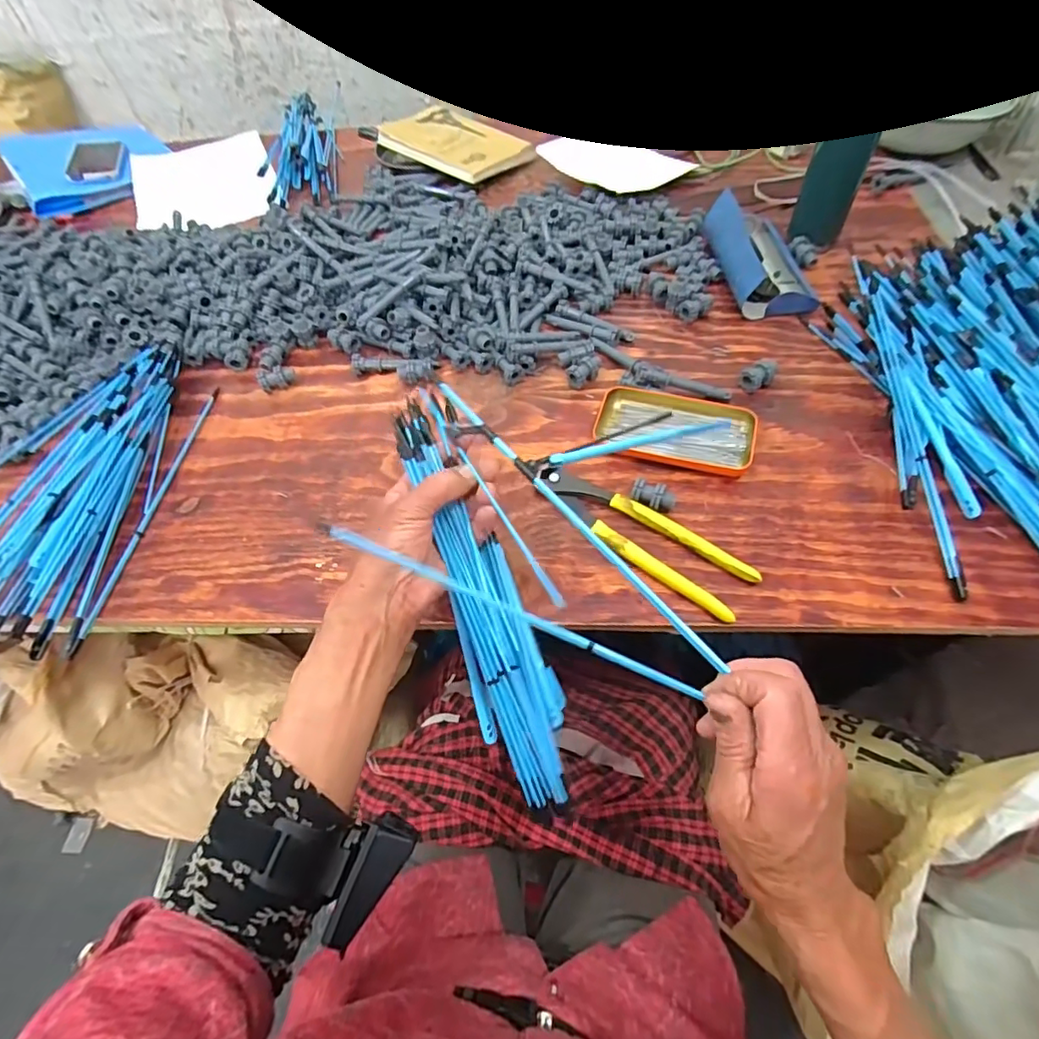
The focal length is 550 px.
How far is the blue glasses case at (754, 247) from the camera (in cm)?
62.9
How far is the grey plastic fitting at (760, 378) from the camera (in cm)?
55.1
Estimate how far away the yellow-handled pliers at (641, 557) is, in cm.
46.7
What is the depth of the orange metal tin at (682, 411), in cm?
52.5
